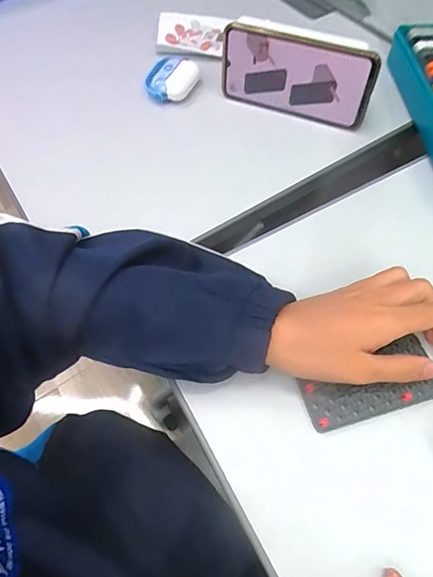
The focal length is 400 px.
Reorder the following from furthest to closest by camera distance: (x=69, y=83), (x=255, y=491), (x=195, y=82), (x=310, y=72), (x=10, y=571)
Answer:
(x=69, y=83) → (x=195, y=82) → (x=310, y=72) → (x=255, y=491) → (x=10, y=571)

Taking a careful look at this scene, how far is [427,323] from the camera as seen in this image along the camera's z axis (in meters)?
0.274

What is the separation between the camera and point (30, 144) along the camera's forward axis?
1.012 meters

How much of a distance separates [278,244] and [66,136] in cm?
82.8

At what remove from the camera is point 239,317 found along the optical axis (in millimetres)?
267

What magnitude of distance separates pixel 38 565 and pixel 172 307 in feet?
0.570

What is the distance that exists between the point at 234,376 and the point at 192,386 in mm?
32

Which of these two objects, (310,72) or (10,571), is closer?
(10,571)

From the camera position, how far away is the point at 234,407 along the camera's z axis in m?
0.300

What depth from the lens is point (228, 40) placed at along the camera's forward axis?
16.70 inches

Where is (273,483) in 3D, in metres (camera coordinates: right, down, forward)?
(0.041, 0.138, 0.286)

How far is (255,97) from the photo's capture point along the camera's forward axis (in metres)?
0.458

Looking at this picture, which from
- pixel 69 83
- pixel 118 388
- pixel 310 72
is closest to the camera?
pixel 310 72

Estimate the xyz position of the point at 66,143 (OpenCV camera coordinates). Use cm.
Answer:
(-38.1, -36.9, 102.9)

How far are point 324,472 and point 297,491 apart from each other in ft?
0.077

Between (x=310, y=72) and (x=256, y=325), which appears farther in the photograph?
(x=310, y=72)

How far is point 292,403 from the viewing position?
294 mm

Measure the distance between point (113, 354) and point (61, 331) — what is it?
47mm

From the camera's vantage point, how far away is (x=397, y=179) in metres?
0.399

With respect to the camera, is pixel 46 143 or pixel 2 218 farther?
pixel 46 143

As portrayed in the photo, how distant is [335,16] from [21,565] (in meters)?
0.691

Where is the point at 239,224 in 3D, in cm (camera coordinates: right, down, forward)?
(2.3, -6.2, 39.0)

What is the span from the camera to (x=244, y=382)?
11.91 inches
